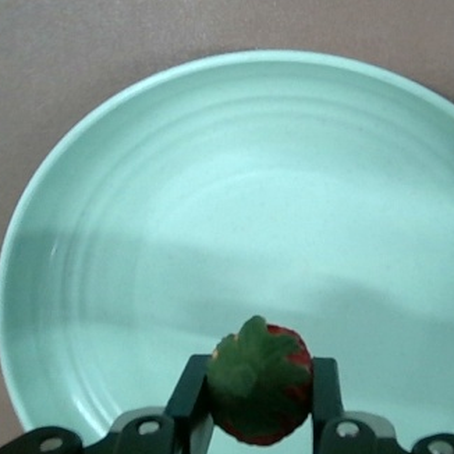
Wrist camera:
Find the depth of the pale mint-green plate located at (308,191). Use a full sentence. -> In this image, the depth of the pale mint-green plate located at (308,191) is roughly 19.1 centimeters.
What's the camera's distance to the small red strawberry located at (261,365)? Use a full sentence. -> From the viewpoint of this photo, the small red strawberry located at (261,365) is 13.3 centimeters away.
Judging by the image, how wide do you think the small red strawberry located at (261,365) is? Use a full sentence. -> The real-world width of the small red strawberry located at (261,365) is close to 2.6 centimeters.
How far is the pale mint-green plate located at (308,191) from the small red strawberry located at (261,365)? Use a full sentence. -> From the pale mint-green plate located at (308,191) to the small red strawberry located at (261,365) it is 7.4 centimeters.
